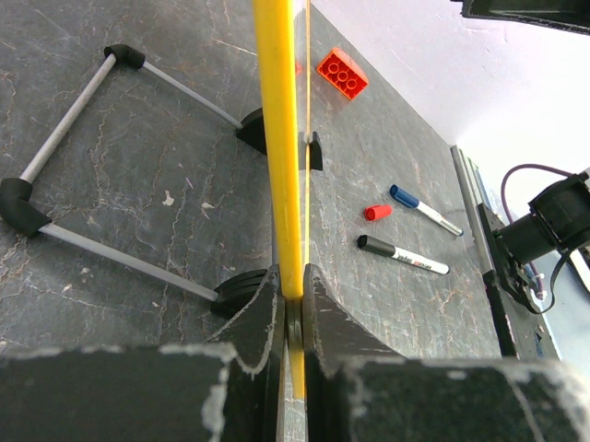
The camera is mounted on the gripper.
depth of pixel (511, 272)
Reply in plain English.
That's 53.3 centimetres.
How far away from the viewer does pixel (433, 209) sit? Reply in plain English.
Approximately 50.9 centimetres.
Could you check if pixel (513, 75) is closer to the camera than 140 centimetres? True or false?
True
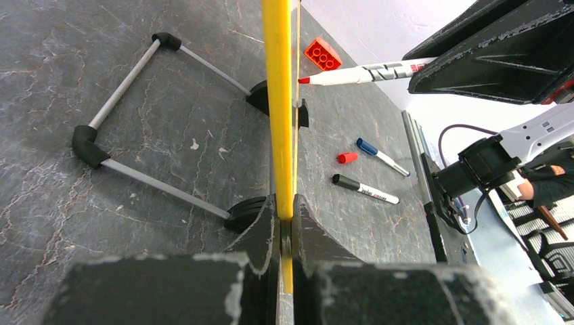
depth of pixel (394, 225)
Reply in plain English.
That's 38.2 centimetres.
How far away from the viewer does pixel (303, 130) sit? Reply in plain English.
Approximately 35.3 centimetres.
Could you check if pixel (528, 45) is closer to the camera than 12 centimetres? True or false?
False
